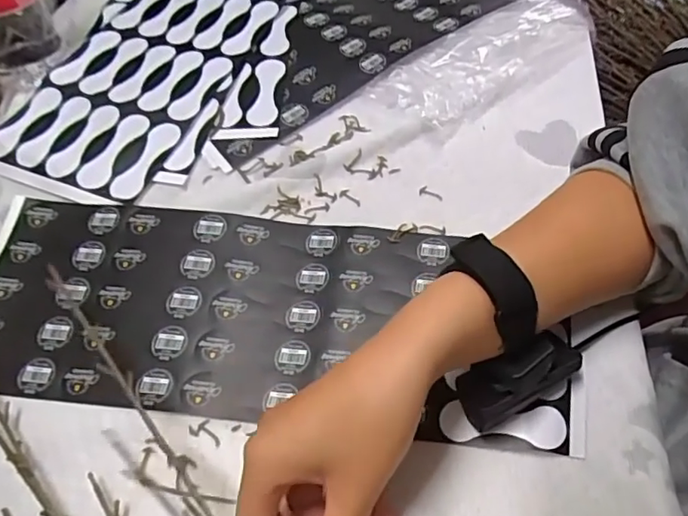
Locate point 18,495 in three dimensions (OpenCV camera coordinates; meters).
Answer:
(-0.185, 0.139, 0.364)

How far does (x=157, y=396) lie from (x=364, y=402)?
0.539 ft

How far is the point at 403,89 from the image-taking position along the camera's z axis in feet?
1.559

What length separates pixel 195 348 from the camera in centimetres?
38.5

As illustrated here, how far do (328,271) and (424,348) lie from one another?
0.474 ft

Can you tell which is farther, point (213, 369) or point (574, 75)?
point (574, 75)

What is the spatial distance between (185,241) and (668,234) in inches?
12.41

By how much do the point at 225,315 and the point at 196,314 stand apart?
0.019 m

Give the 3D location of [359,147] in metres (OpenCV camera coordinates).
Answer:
(0.014, -0.084, 0.447)

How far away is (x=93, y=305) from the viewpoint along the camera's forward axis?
416 millimetres

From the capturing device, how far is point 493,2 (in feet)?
1.680

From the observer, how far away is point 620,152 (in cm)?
31.7

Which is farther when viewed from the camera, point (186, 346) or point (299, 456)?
point (186, 346)

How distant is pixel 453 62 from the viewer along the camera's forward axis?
474 mm

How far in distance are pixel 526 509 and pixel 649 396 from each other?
10.2 centimetres

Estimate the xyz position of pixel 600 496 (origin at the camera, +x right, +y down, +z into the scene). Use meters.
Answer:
(0.143, 0.134, 0.298)

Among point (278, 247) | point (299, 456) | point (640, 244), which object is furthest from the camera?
point (278, 247)

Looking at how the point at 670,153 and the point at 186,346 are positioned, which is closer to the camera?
the point at 670,153

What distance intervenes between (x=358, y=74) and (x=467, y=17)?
11.3 centimetres

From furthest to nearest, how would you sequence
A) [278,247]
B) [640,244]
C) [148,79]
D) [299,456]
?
[148,79], [278,247], [640,244], [299,456]

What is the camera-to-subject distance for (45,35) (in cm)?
55.9

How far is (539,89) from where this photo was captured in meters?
0.459

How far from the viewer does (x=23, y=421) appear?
1.266 ft
